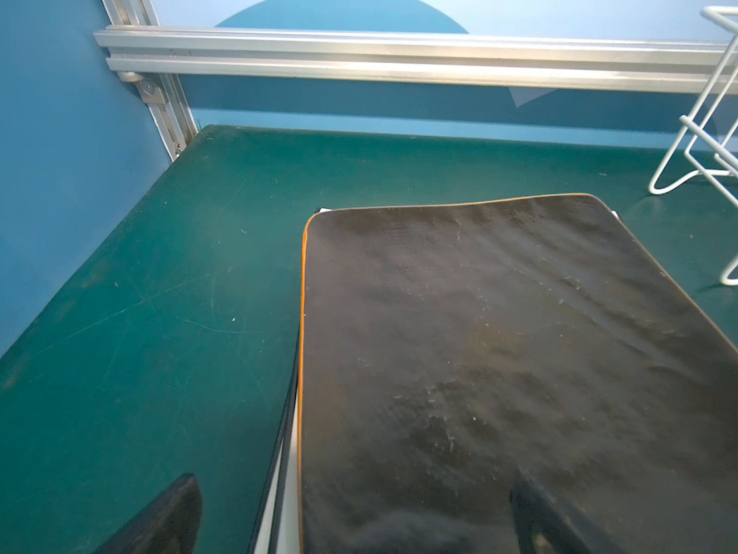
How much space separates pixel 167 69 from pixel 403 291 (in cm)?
33.5

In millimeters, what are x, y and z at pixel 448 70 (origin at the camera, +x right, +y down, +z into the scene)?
(71, -174, 306)

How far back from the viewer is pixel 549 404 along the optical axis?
13.3cm

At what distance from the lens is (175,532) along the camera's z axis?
0.071 metres

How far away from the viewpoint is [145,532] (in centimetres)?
6.1

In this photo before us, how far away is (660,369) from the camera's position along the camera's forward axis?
0.479 feet

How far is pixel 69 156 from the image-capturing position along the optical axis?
0.284 metres

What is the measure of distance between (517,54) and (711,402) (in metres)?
0.281

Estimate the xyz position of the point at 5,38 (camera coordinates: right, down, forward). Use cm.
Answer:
(-28.5, -17.5, 24.6)

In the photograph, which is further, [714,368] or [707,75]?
[707,75]

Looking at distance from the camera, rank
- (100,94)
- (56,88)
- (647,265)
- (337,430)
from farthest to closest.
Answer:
(100,94) > (56,88) > (647,265) > (337,430)

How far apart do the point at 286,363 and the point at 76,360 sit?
13.3 cm

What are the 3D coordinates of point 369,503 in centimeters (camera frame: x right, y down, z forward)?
(0.0, 7.6, 10.5)

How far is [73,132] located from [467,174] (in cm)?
38.1

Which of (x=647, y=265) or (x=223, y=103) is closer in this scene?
(x=647, y=265)

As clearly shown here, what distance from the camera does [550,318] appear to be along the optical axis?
163mm

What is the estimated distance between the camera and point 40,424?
15.3 centimetres

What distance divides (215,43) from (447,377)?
349 mm

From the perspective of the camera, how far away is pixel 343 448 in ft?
0.378

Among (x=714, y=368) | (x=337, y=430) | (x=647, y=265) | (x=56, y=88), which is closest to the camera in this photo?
(x=337, y=430)

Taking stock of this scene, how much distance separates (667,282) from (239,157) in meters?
0.372

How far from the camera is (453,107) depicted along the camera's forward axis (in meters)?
0.356

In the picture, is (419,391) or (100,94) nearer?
(419,391)
